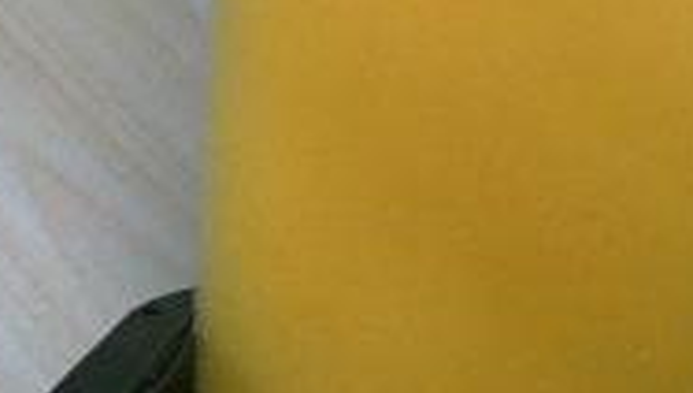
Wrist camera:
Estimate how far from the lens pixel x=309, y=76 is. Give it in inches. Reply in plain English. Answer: From the lens, pixel x=309, y=76 is about 3.4 inches away.
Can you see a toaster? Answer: No.
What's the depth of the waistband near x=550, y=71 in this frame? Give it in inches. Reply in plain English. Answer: The camera can't see the waistband from here.
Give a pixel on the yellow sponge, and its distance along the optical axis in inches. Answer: x=516, y=194, 3.2 inches
